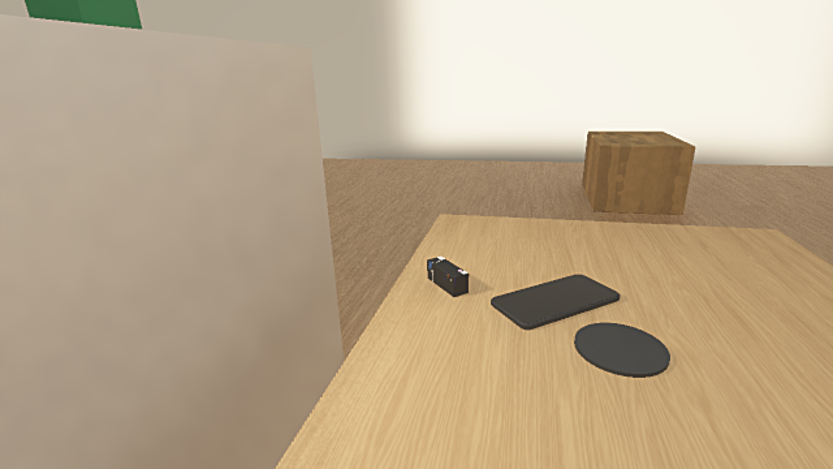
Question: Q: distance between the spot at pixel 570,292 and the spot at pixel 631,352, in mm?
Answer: About 117 mm

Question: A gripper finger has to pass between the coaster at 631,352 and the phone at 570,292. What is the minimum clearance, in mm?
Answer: About 24 mm

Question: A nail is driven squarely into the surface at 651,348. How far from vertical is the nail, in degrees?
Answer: About 0°

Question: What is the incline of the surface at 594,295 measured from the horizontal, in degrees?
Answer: About 1°

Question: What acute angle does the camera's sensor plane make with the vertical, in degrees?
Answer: About 20°

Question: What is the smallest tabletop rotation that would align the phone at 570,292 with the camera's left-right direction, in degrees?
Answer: About 25°

